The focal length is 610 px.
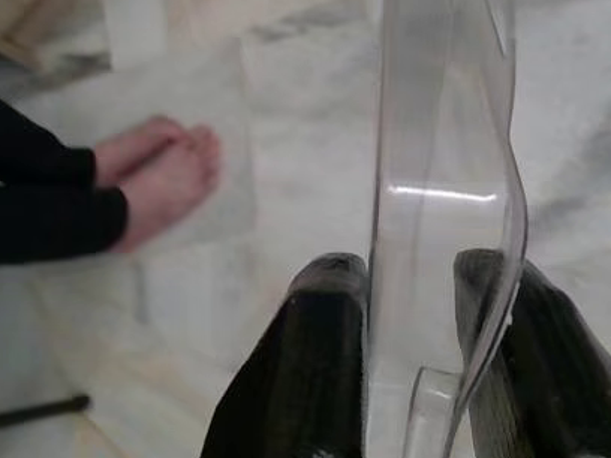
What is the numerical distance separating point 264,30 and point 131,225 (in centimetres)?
34.0

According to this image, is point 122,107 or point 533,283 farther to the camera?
point 122,107

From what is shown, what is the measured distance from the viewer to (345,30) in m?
0.848

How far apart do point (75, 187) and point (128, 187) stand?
6.6 cm

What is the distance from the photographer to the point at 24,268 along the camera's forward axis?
3.213 ft

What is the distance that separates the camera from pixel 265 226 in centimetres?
83.1

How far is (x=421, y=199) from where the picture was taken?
0.101 m

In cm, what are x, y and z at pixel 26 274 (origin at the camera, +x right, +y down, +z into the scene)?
(-42.6, 7.0, 97.5)

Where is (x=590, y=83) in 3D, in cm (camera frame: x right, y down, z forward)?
(33.9, -17.4, 69.2)

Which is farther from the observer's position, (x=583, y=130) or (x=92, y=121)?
(x=92, y=121)

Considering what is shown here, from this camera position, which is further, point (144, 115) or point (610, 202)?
point (144, 115)

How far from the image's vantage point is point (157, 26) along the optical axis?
984mm

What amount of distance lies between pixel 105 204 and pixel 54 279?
20.1cm

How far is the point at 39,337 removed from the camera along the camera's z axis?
3.083 feet

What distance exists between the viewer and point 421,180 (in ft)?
0.336

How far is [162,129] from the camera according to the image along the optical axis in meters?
0.893

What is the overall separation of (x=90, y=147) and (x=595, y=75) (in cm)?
68.1
